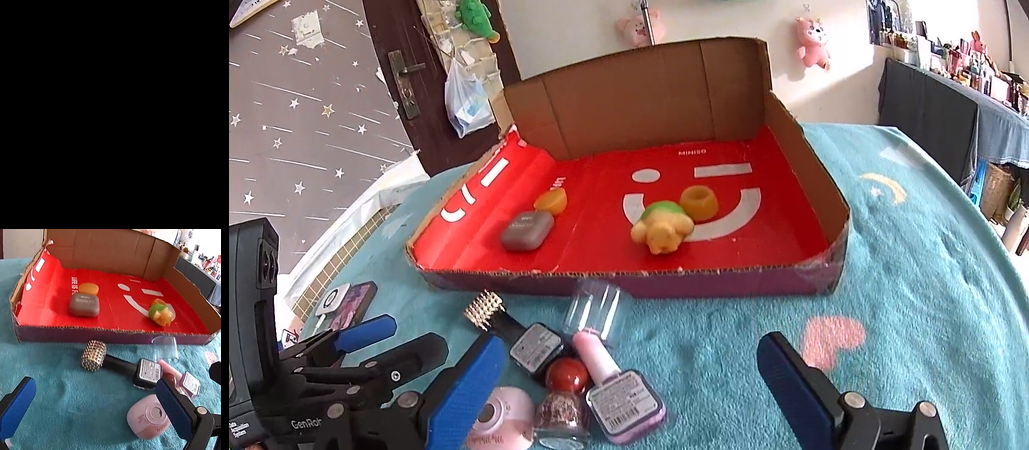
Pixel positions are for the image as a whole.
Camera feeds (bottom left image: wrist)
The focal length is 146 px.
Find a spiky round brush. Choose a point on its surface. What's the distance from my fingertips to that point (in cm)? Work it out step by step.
Where the fingertips would meet: pixel (94, 375), depth ≈ 13.1 cm
Spiky round brush: pixel (94, 355), depth ≈ 16.3 cm
Ahead = object depth - fingertip depth = 16.3 - 13.1 = 3.2 cm
Right of the fingertips ≈ -0.1 cm
Down from the fingertips ≈ -1.4 cm
Straight-line distance = sqrt(ahead^2 + right^2 + down^2) = sqrt(3.2^2 + (-0.1)^2 + (-1.4)^2) = 3.5 cm
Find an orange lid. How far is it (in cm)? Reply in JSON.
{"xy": [88, 289], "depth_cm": 25.9}
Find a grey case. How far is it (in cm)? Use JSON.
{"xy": [83, 305], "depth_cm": 22.3}
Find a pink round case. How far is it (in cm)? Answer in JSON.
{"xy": [148, 419], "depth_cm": 12.1}
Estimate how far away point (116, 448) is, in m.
0.115
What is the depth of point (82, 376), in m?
0.166
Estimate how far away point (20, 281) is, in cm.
15.9
